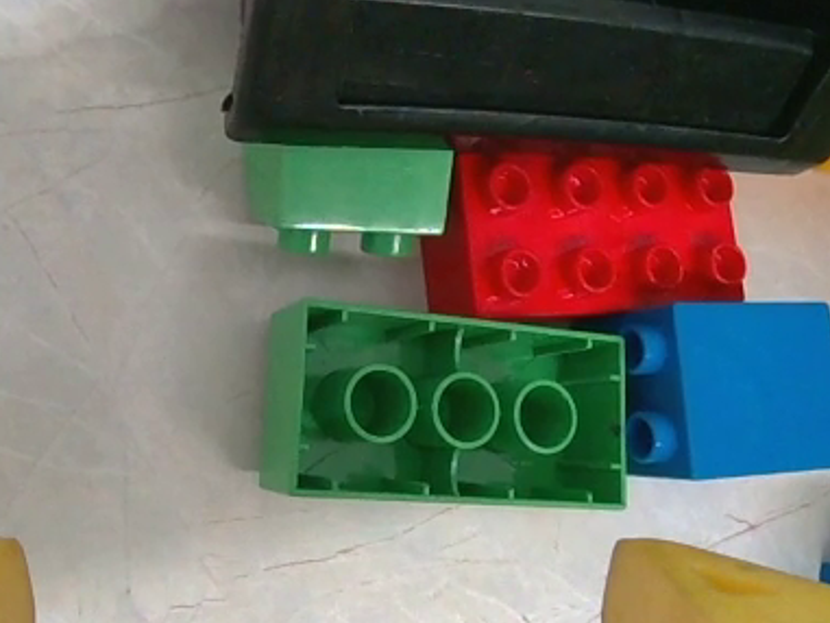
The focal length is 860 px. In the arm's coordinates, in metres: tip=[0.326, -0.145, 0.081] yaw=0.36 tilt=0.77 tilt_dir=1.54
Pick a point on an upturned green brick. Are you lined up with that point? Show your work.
Upturned green brick: at (445, 406)
Going straight down, the gripper lands at: (194, 546)
Error right in the picture ≈ 0.042 m
Error up in the picture ≈ 0.024 m
Picture right, in the arm's axes = (cos(yaw), sin(yaw)) = (cos(0.36), sin(0.36)) = (0.936, 0.352)
Picture up, in the arm's axes = (-sin(yaw), cos(yaw)) = (-0.352, 0.936)
Move = error right · picture right + error up · picture up = 0.042 · (0.936, 0.352) + 0.024 · (-0.352, 0.936) = (0.031, 0.037) m
Target = tip + move = (0.326, -0.145) + (0.031, 0.037) = (0.357, -0.108) m
Length of the move = √(0.031² + 0.037²) = 0.048 m
Lined up (within 0.02 m)? 0.048 ≥ 0.02, so no
